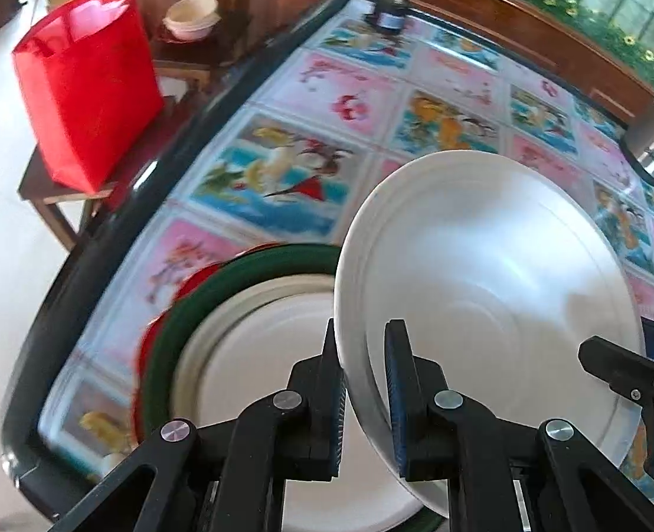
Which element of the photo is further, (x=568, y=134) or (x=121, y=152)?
(x=121, y=152)

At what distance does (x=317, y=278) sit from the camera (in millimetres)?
196

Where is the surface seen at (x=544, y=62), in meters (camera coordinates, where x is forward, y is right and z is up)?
(1.004, 0.783, 0.742)

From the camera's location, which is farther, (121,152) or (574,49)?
(574,49)

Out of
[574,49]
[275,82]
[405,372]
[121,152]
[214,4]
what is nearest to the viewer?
[405,372]

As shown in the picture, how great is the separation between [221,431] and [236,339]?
105 mm

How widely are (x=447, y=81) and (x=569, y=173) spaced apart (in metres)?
0.21

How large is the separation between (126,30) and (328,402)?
1.998ft

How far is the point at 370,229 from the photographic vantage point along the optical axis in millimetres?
120

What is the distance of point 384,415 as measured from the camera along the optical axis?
0.312 feet

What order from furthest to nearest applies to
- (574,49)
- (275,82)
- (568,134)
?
(574,49), (568,134), (275,82)

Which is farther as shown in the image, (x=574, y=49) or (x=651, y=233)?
(x=574, y=49)

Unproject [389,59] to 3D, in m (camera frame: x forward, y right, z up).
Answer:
(0.444, 0.082, 0.286)

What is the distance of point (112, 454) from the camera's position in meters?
0.19

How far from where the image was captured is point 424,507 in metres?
0.15

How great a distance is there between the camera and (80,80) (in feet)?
1.29

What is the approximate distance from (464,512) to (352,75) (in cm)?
45.4

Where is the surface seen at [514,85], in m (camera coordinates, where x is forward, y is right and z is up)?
(0.482, 0.301, 0.292)

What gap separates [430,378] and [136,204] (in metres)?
0.28

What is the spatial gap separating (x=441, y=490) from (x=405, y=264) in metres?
0.09

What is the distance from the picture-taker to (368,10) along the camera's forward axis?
519 millimetres

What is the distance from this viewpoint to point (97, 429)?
0.19 meters

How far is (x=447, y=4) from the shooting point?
3.172ft
